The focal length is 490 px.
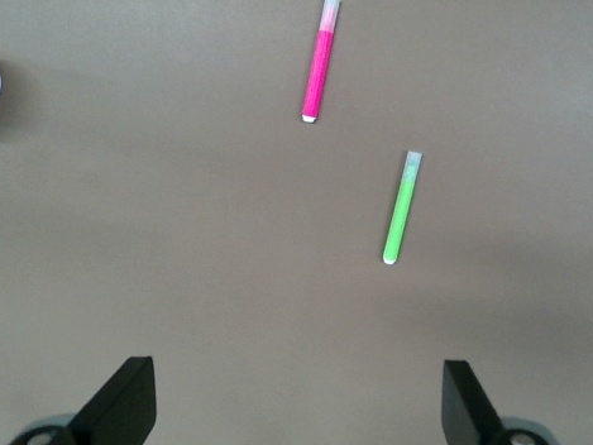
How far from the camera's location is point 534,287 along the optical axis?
1.831 ft

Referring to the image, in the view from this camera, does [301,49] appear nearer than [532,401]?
Yes

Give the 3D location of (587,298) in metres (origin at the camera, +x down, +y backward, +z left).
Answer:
(0.091, -0.554, -0.343)

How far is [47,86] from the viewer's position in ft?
1.858

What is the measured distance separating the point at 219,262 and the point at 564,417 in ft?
1.536

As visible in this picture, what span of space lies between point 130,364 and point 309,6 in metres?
0.459

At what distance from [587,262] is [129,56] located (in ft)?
1.874

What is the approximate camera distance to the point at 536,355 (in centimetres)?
57.9

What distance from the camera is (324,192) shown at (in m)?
0.560

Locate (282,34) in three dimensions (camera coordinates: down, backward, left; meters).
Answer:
(-0.204, -0.522, 0.015)

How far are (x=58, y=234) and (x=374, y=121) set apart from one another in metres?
0.398

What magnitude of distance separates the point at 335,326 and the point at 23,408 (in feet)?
1.393

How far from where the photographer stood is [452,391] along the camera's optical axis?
13.6 cm

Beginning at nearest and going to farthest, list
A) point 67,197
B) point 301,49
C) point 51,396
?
point 301,49, point 67,197, point 51,396

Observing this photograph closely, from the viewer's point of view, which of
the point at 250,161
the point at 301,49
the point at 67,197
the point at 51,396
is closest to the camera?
the point at 301,49

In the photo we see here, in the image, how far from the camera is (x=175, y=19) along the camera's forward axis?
0.531 metres

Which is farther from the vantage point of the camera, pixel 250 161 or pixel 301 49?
pixel 250 161

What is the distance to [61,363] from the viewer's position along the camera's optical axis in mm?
653

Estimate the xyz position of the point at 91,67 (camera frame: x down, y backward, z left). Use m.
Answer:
(-0.174, -0.555, 0.228)

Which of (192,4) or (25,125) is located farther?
(25,125)

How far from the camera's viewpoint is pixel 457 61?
0.507 m

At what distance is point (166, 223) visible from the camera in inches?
23.24

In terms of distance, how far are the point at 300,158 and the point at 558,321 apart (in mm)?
362
